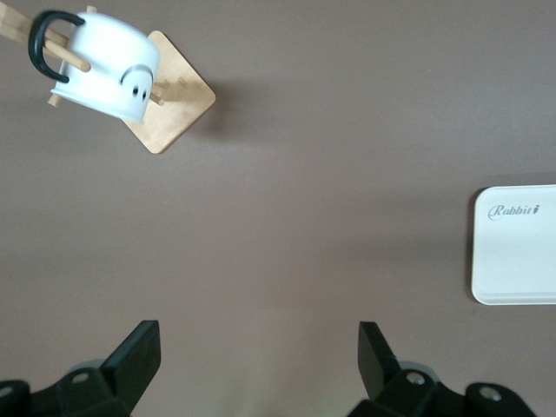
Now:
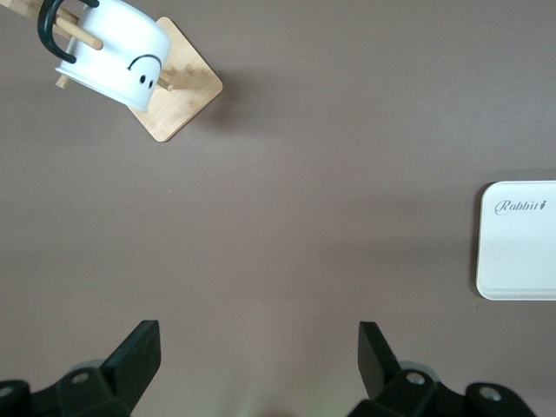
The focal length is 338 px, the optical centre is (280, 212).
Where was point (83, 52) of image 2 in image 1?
[74, 73]
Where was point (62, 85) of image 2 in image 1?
[54, 103]
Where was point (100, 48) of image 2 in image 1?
[88, 69]
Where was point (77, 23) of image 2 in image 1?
[66, 43]
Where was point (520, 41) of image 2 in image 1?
[509, 47]
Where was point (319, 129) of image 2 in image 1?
[311, 137]
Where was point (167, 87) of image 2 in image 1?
[158, 101]
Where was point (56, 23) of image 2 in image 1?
[45, 46]
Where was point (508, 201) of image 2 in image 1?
[501, 206]
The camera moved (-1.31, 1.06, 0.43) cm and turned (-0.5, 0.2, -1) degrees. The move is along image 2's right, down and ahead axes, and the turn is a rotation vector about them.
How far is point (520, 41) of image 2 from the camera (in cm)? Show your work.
In image 1: (509, 47)
Lens distortion: small
Without the rotation = (509, 47) rotated by (0.5, -0.2, 1) degrees = (511, 48)
Parallax in x = 511 - 520 = -9 px, too small to triangulate
Depth by eye ~ 56.5 cm
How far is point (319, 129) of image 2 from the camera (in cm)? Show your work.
In image 1: (311, 137)
Lens distortion: small
Without the rotation = (311, 137) rotated by (0.5, -0.2, 1) degrees = (311, 134)
Parallax in x = 311 - 319 = -8 px, too small to triangulate
Depth by eye ~ 60.7 cm
